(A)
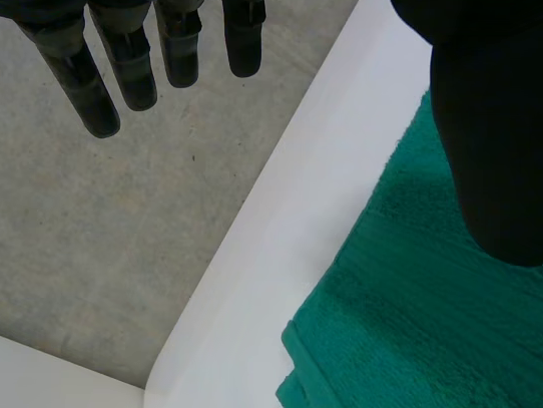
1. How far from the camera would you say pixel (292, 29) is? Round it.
Roughly 60 cm.
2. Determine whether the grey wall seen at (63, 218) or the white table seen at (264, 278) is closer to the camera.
The nearer one is the white table.
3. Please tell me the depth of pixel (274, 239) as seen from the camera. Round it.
Its depth is about 41 cm.
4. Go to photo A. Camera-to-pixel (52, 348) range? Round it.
About 57 cm from the camera.
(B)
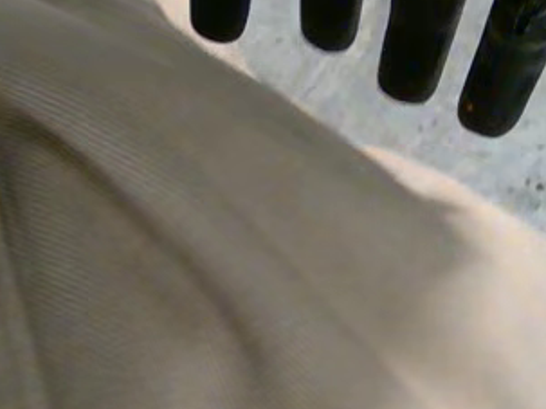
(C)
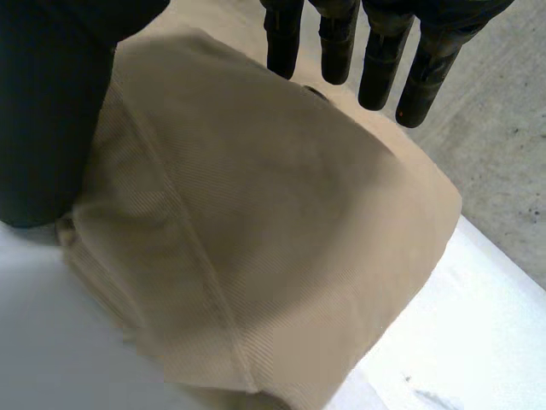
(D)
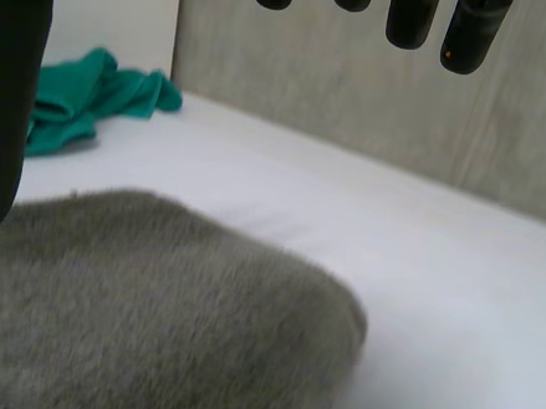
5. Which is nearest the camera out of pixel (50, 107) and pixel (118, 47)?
Pixel (50, 107), by the look of it.
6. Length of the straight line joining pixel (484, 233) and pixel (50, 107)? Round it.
Around 49 cm, point to point.
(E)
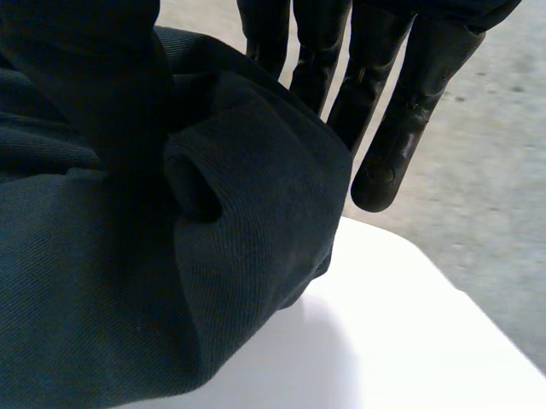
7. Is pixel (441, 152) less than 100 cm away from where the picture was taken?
Yes.
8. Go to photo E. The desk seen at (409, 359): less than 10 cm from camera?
No.
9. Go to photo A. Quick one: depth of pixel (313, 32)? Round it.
The depth is 61 cm.
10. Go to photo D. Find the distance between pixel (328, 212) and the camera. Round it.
Depth: 52 cm.
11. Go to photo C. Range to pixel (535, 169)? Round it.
Close to 52 cm.
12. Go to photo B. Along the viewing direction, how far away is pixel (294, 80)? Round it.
Pixel (294, 80) sits about 66 cm away.
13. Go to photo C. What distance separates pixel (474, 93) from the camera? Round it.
Pixel (474, 93) sits about 57 cm away.
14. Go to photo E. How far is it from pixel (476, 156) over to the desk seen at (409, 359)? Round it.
My estimate is 38 cm.
